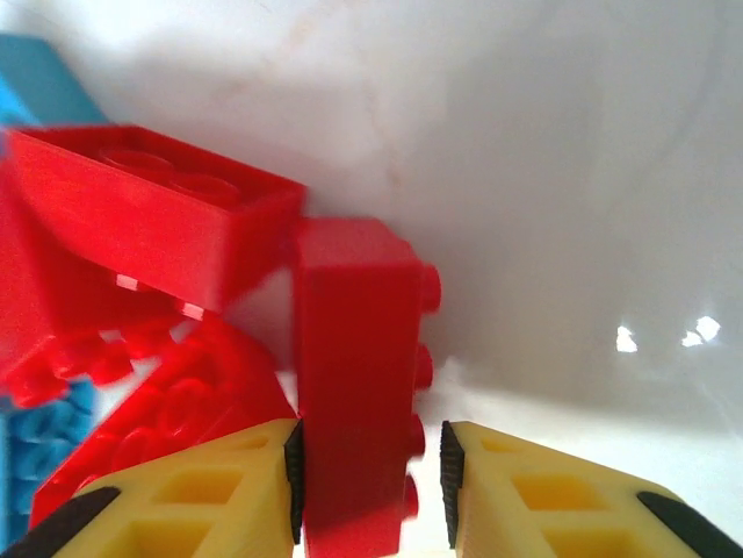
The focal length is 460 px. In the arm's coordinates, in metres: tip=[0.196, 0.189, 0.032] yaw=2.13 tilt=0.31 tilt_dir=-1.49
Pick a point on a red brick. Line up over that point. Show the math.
Red brick: pixel (354, 349)
Going straight down, the gripper lands at: (375, 442)
Offset right in the image ≈ -0.001 m
Offset up in the image ≈ 0.027 m
Image right, in the arm's axes = (cos(yaw), sin(yaw)) = (cos(2.13), sin(2.13)) = (-0.531, 0.848)
Image up, in the arm's axes = (-sin(yaw), cos(yaw)) = (-0.848, -0.531)
Move = offset right × image right + offset up × image up = -0.001 × (-0.531, 0.848) + 0.027 × (-0.848, -0.531) = (-0.022, -0.015) m
New position = tip + move = (0.196, 0.189) + (-0.022, -0.015) = (0.174, 0.174) m
Distance to move = √((-0.022)² + (-0.015)²) = 0.027 m
Lined up before moving (within 0.02 m)? 0.027 ≥ 0.02, so no
